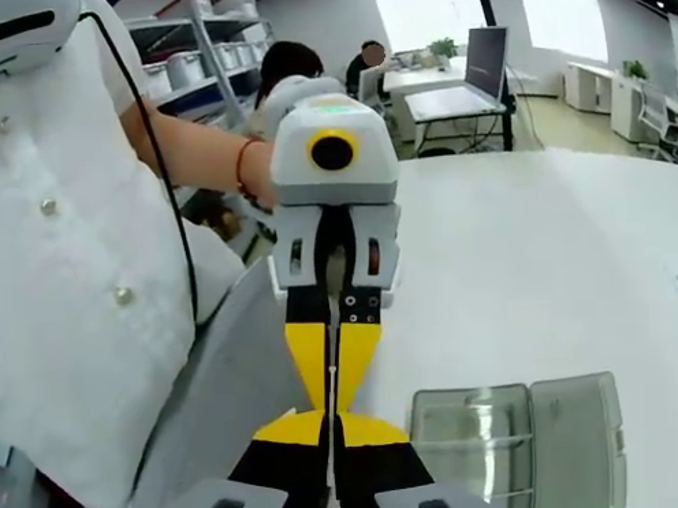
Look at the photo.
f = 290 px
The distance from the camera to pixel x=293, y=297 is 153 mm.
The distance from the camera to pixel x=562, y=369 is 243 mm.
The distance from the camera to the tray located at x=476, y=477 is 195 mm.
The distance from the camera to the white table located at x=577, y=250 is 356 mm.
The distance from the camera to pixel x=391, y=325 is 371 mm.
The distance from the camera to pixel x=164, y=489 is 143 mm.
